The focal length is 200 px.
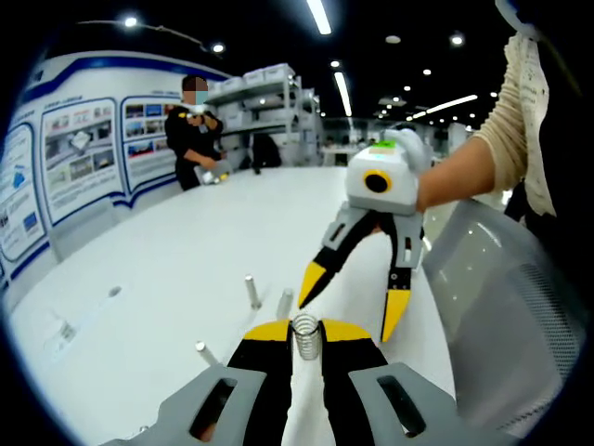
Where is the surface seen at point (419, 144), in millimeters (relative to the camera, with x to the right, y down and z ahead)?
(118, -82, 157)

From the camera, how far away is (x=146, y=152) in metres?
1.611

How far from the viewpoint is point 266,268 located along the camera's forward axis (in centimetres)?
36.4

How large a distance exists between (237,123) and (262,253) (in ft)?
8.306

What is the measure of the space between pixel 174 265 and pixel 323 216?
0.430 metres

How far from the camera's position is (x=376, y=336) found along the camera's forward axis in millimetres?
210

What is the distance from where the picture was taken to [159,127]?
5.551ft

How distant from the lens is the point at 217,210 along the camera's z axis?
699mm

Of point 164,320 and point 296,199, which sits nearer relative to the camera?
point 164,320

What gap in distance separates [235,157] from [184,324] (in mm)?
2596

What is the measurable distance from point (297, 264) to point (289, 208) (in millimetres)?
329

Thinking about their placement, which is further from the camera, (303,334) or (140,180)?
(140,180)

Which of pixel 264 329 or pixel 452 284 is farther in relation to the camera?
pixel 452 284

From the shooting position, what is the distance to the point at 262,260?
38.8 cm

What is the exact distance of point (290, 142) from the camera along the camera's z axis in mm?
2264

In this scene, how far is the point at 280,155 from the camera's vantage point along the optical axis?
92.58 inches

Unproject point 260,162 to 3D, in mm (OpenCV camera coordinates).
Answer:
(-476, -780, 2236)

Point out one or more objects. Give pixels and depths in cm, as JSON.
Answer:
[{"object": "person", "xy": [192, 131], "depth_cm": 119.7}]
